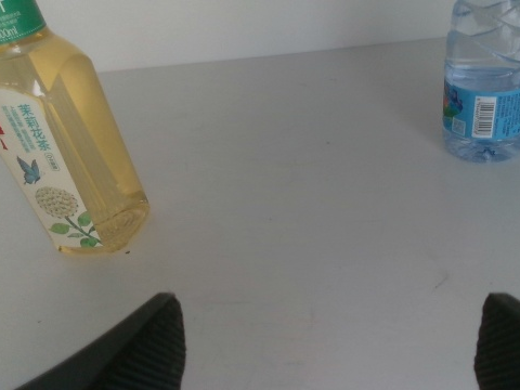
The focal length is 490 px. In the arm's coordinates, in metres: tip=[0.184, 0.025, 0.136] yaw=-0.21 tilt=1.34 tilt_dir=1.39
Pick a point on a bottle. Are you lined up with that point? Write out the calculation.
Bottle: at (33, 90)
Going straight down, the gripper lands: below the picture
Error right in the picture ≈ -0.157 m
Error up in the picture ≈ 0.174 m
Picture right, in the arm's axes = (cos(yaw), sin(yaw)) = (cos(-0.21), sin(-0.21)) = (0.978, -0.208)
Picture up, in the arm's axes = (-sin(yaw), cos(yaw)) = (0.208, 0.978)
Move = error right * picture right + error up * picture up = -0.157 * (0.978, -0.208) + 0.174 * (0.208, 0.978) = (-0.117, 0.203) m
New position = tip + move = (0.184, 0.025) + (-0.117, 0.203) = (0.067, 0.228) m
Distance to move = sqrt((-0.117)^2 + 0.203^2) = 0.234 m
Lined up (within 0.02 m)? 0.234 >= 0.02, so no
